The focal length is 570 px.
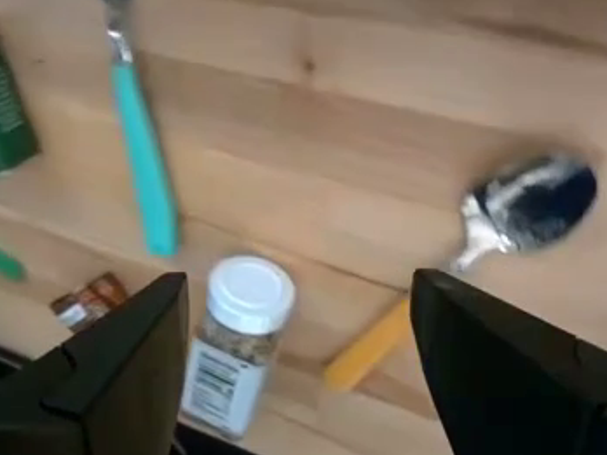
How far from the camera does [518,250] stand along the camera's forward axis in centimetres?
25.8

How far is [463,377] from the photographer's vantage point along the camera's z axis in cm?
9.8

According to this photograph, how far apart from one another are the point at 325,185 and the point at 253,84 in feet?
0.19

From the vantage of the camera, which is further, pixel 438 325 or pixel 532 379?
pixel 438 325

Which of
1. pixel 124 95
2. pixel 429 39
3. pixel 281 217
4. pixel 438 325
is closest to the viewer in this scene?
pixel 438 325

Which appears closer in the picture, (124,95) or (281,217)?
(124,95)

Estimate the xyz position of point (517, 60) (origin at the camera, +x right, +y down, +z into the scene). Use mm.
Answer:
(81, -64, 221)

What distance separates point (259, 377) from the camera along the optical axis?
0.31 meters

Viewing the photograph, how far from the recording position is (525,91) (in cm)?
22.6

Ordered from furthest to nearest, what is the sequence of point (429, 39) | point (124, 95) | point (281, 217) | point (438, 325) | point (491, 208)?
point (281, 217), point (124, 95), point (491, 208), point (429, 39), point (438, 325)

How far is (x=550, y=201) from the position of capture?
0.24m

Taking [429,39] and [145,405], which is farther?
[429,39]

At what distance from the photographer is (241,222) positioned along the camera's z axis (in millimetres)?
305

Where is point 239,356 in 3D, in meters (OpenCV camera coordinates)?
(-0.034, 0.067, 0.296)

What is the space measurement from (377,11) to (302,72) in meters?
0.04

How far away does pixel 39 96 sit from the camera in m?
0.30

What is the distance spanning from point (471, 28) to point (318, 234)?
12.2cm

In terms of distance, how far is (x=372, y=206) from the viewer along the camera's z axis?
27.5 centimetres

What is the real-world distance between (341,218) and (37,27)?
7.31 inches

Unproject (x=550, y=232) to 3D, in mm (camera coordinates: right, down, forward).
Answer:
(103, 2, 246)

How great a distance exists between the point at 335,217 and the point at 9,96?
190 mm

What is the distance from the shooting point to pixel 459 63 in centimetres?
22.8

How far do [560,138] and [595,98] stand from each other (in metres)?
0.02
